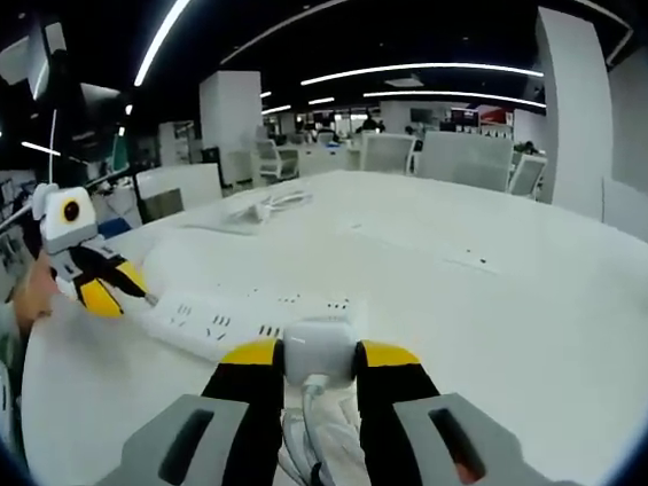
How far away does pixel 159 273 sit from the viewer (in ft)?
0.985

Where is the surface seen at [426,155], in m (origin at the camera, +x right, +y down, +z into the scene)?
(0.477, -0.408, 1.007)

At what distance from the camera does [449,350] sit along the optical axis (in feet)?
0.568

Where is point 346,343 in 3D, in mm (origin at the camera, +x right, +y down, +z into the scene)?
(10, 44, 100)

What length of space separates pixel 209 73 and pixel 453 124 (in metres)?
4.799

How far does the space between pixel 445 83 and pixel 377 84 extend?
4.654ft

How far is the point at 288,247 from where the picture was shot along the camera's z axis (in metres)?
0.371

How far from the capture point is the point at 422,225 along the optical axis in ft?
1.423

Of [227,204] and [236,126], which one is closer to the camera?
[227,204]

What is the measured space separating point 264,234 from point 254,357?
347 millimetres

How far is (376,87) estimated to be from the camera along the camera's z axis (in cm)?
421.3

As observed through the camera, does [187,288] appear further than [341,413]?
Yes

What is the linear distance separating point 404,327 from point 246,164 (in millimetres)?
4467

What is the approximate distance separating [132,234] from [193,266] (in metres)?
0.317

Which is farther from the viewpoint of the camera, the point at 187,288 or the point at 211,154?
the point at 211,154

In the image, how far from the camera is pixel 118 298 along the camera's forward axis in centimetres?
23.5

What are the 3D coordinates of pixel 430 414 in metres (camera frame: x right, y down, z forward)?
(0.032, 0.052, 0.054)

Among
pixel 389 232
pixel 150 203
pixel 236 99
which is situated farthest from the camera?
pixel 236 99

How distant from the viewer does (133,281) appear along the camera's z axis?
193 mm

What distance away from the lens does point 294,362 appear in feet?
0.320

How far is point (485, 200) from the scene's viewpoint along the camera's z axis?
60.8 cm

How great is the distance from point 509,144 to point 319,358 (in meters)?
1.026

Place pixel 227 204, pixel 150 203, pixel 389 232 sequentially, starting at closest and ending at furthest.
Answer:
pixel 389 232, pixel 227 204, pixel 150 203
